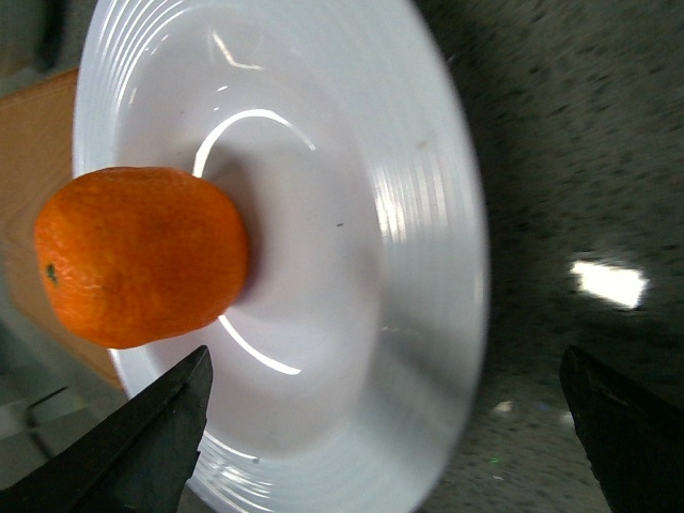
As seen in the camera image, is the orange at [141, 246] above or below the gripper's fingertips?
Above.
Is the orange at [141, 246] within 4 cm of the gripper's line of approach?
No.
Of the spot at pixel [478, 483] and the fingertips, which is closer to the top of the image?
The fingertips.
